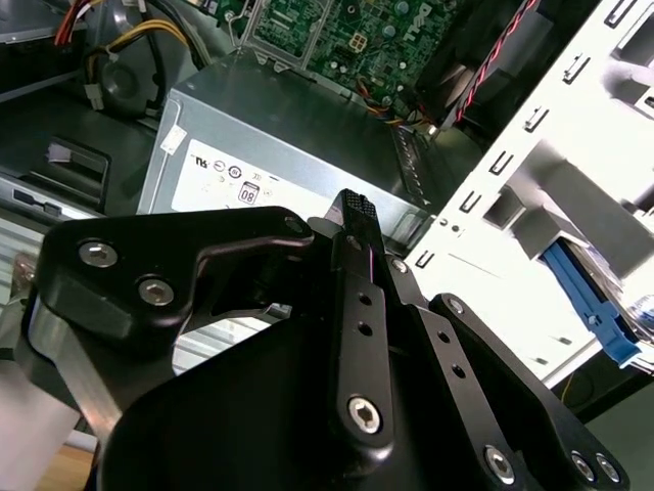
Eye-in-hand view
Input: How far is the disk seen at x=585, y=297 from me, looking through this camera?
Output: 0.300 meters
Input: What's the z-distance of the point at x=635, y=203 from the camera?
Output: 0.365 meters
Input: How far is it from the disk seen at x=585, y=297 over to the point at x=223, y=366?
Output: 0.313 meters
